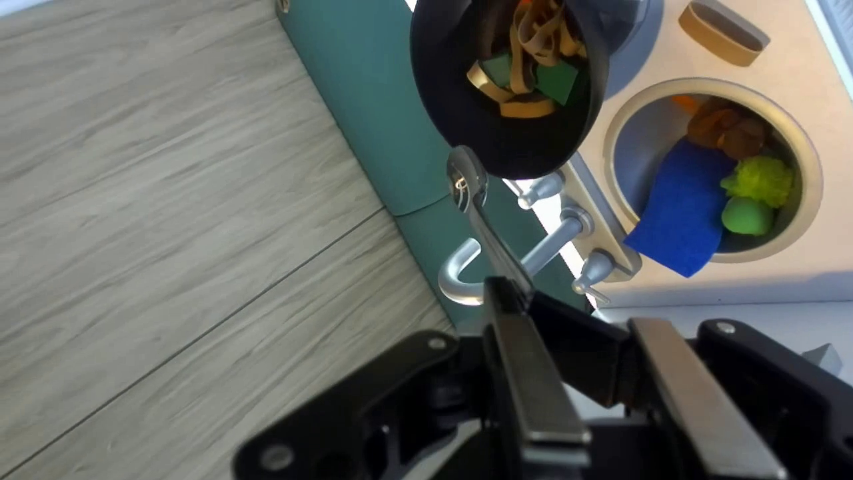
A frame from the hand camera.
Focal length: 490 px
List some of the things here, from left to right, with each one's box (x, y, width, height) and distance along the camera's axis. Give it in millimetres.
- green felt piece: [279, 0, 171, 215]; 1467 mm
- black bowl: [411, 0, 199, 179]; 421 mm
- tan felt strip: [467, 62, 47, 41]; 422 mm
- green felt piece: [480, 52, 32, 35]; 413 mm
- tan felt strip: [500, 94, 57, 25]; 411 mm
- tan felt strip: [510, 3, 25, 91]; 391 mm
- tan felt strip: [514, 0, 50, 66]; 352 mm
- green felt piece: [536, 61, 42, 44]; 379 mm
- tan felt strip: [559, 22, 23, 35]; 344 mm
- blue cloth: [624, 139, 112, 138]; 423 mm
- tan felt strip: [678, 2, 86, 65]; 310 mm
- brown toy food: [686, 97, 82, 63]; 386 mm
- yellow-green toy vegetable: [720, 156, 74, 52]; 376 mm
- green ball: [722, 197, 52, 39]; 387 mm

